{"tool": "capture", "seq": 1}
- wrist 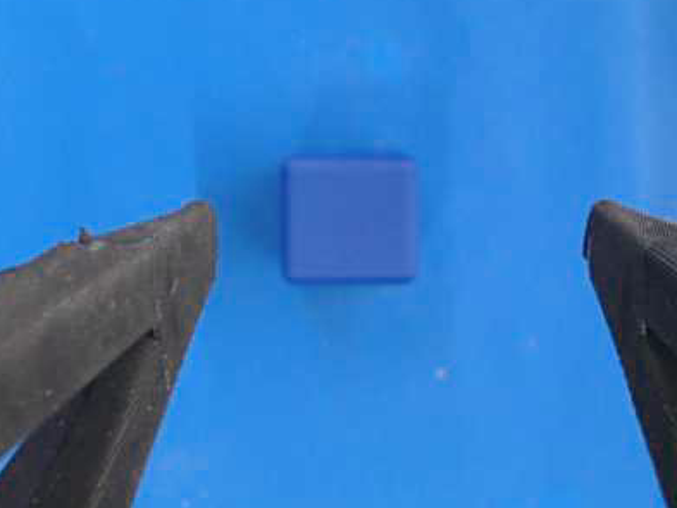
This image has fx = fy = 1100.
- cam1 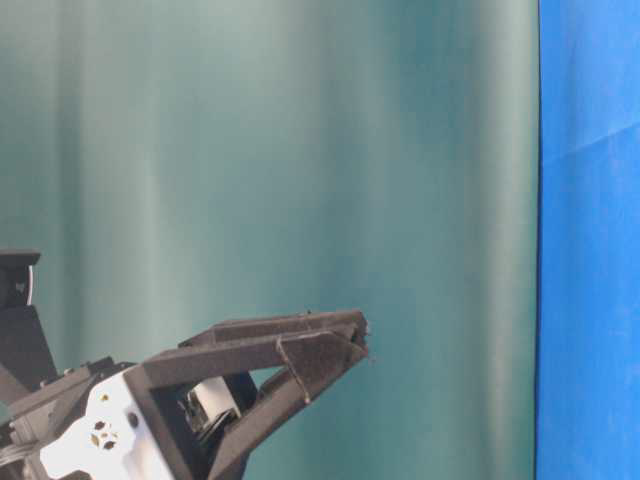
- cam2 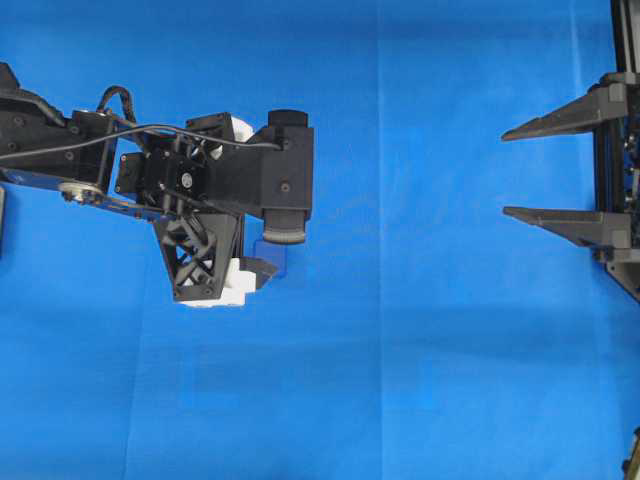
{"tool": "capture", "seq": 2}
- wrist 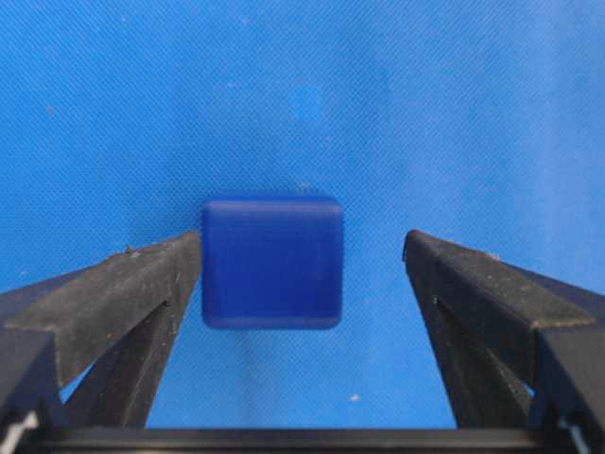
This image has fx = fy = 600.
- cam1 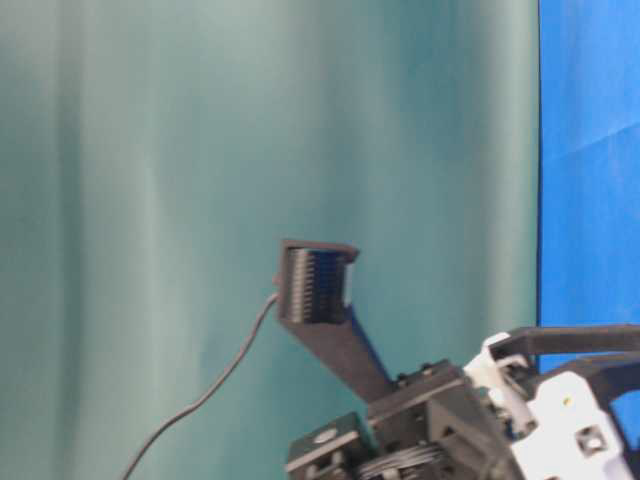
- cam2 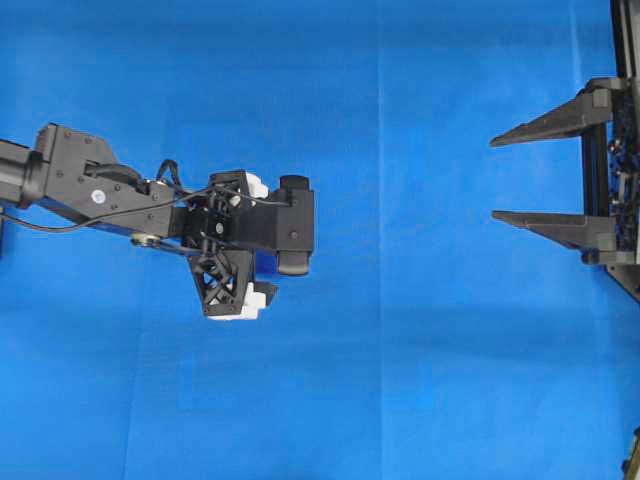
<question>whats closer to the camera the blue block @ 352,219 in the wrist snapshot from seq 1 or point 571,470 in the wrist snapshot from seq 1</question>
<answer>the blue block @ 352,219 in the wrist snapshot from seq 1</answer>
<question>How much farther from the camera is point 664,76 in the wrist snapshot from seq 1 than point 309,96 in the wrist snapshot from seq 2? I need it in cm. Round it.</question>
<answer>15 cm</answer>
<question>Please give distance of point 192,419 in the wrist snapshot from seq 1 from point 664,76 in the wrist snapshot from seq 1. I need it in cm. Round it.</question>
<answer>19 cm</answer>
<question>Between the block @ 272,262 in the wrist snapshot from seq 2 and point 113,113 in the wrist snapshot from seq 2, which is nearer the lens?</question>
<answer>the block @ 272,262 in the wrist snapshot from seq 2</answer>
